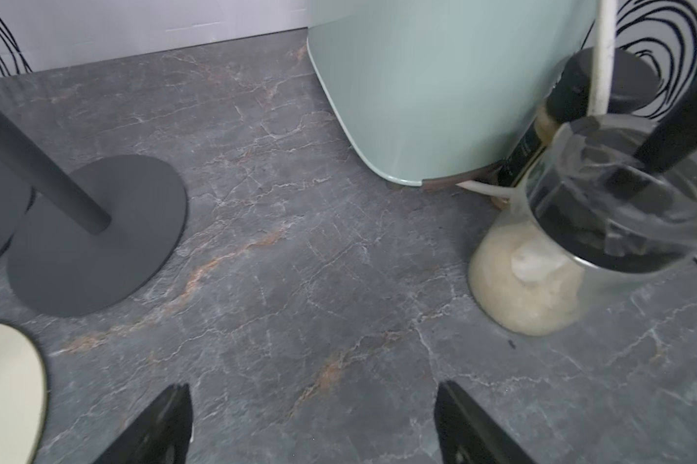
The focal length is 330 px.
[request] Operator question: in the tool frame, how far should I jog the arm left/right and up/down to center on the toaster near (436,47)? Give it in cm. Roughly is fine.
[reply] Right: 6 cm, up: 8 cm
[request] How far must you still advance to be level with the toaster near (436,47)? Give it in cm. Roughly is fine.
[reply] ~12 cm
